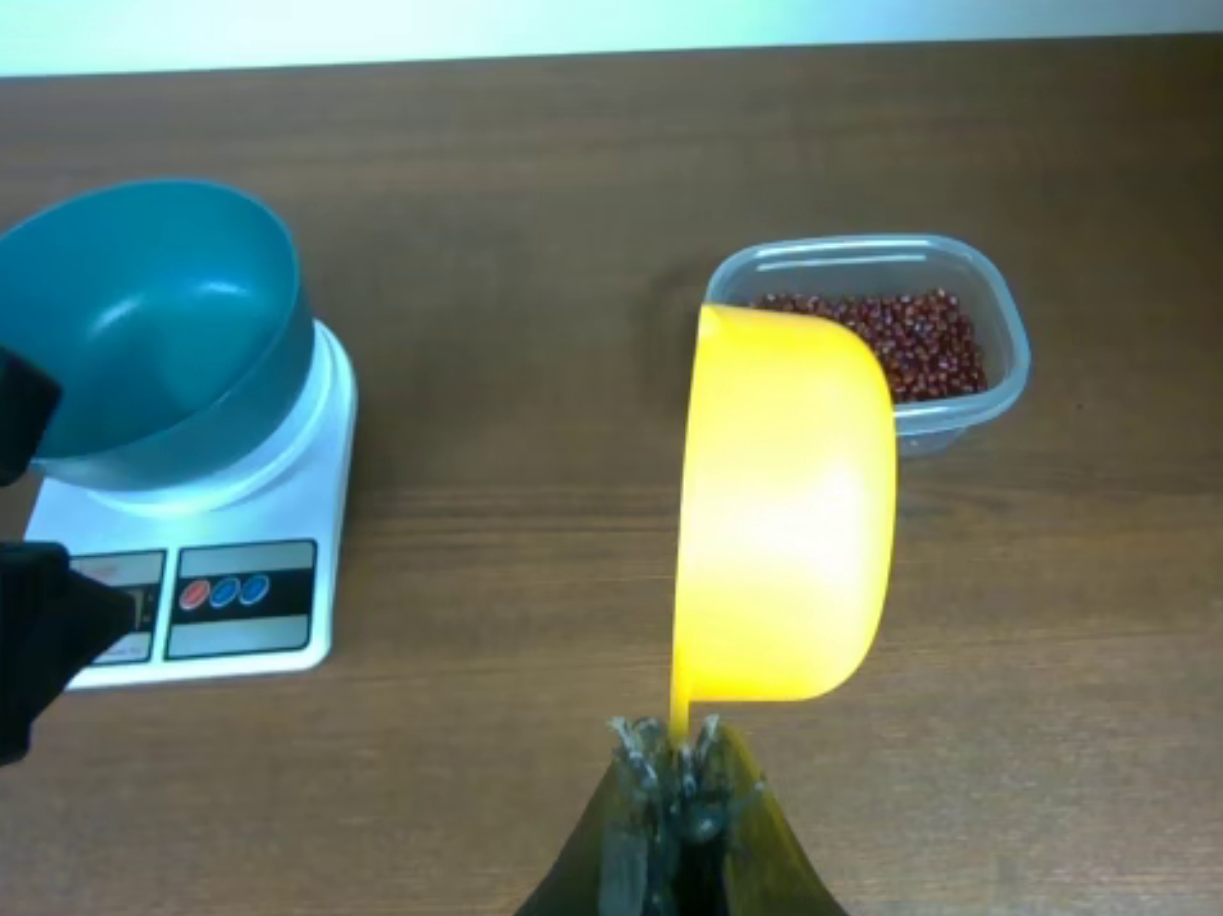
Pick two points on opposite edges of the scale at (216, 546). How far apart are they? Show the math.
Real size ≈ 15.6 cm
Edges: (33, 519), (344, 494)
Size in the image = sqrt((344 - 33)^2 + (519 - 494)^2) = 312 px
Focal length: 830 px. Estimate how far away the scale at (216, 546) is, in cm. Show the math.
Depth = focal length * real size / size in the image = 830 * 15.6 / 312 = 41.5 cm
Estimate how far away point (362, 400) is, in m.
0.484
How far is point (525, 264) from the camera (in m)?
0.541
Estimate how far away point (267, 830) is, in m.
0.367
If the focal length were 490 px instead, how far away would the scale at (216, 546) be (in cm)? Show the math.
Depth = focal length * real size / size in the image = 490 * 15.6 / 312 = 24.5 cm
